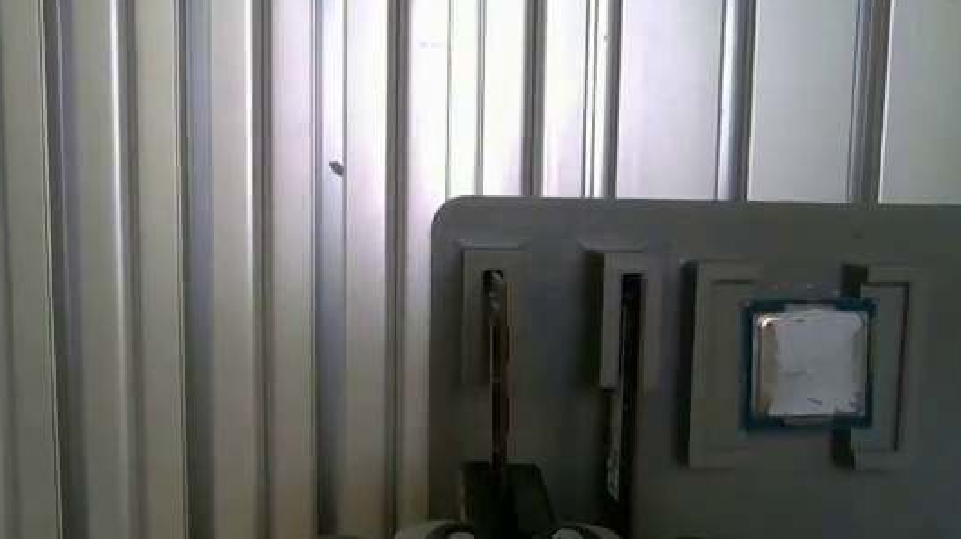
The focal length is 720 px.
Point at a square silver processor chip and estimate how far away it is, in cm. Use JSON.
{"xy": [809, 349], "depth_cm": 19.4}
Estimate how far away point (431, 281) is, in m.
0.206
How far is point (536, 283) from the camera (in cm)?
20.3
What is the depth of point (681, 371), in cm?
20.4
